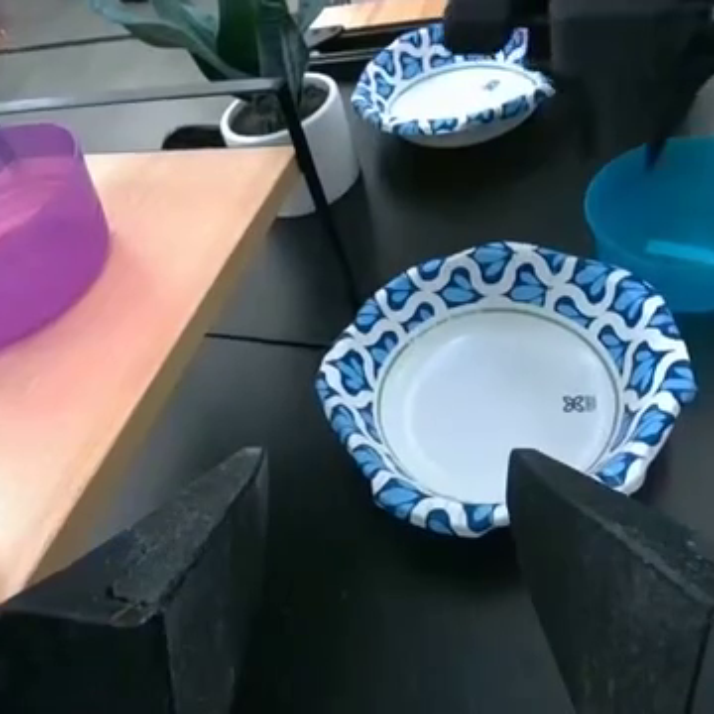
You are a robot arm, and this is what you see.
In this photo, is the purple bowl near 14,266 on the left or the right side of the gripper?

Left.

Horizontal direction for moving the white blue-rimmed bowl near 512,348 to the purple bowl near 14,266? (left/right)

Left.

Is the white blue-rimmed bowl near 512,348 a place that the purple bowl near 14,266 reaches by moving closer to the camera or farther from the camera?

Farther.

